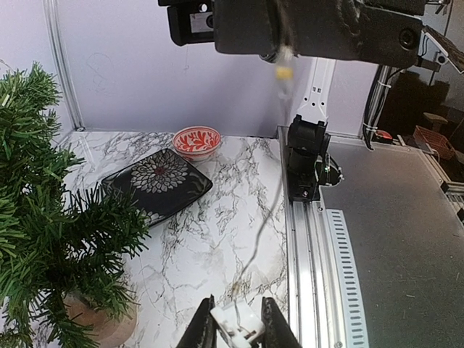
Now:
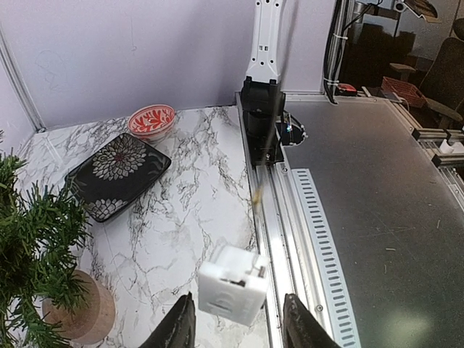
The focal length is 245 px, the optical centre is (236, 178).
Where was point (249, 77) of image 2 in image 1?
[299, 116]
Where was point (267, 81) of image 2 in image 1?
[316, 122]
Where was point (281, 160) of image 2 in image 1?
[318, 199]
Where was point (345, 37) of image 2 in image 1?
[388, 85]
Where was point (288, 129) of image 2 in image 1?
[326, 169]
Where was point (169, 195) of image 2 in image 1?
[206, 217]
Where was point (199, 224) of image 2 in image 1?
[234, 250]
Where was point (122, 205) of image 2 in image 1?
[158, 219]
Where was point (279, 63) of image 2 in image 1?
[329, 105]
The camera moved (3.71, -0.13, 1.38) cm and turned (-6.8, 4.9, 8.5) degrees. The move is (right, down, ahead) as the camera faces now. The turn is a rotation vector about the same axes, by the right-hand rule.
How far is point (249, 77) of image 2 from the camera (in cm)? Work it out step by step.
Same point in image 1: (299, 116)
Lens distortion: too large to triangulate
Depth ~ 44.1 cm
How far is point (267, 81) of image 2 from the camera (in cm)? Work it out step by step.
Same point in image 1: (316, 122)
Lens distortion: too large to triangulate
Depth ~ 43.2 cm
